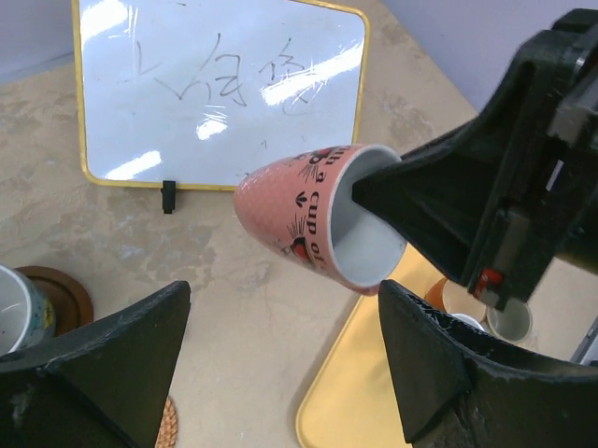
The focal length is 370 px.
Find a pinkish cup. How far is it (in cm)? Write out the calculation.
Location: (295, 205)
Edges: (314, 151), (323, 274)
Size in the image = sqrt((323 - 314)^2 + (274 - 151)^2) = 123 px
True size: about 5.9 cm
Distance = focal length * true size / size in the image = 370 * 5.9 / 123 = 17.7 cm
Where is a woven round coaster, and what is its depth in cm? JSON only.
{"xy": [169, 427], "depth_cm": 34.2}
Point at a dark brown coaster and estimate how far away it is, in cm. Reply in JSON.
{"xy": [69, 299], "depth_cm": 34.7}
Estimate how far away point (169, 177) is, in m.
0.39
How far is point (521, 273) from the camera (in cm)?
13.0
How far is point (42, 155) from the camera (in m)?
0.39
